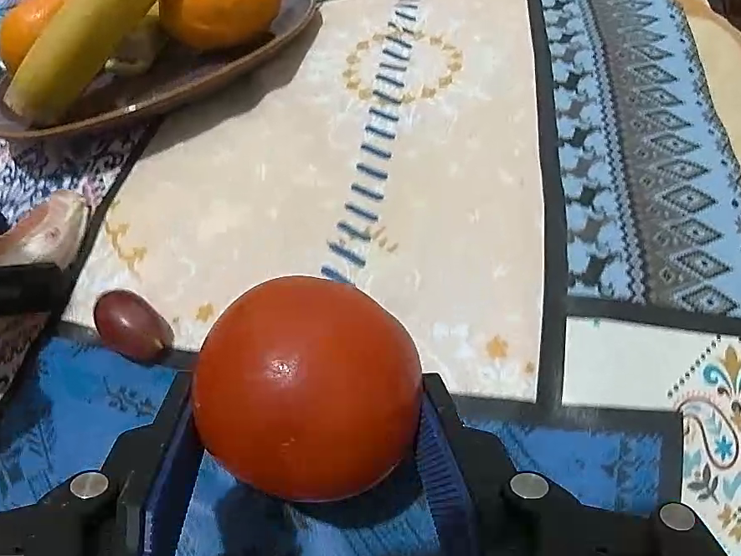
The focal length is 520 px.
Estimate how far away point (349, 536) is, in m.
0.122
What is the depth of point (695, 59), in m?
0.182
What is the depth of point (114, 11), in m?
0.204
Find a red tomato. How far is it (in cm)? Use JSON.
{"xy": [307, 378], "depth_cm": 9.4}
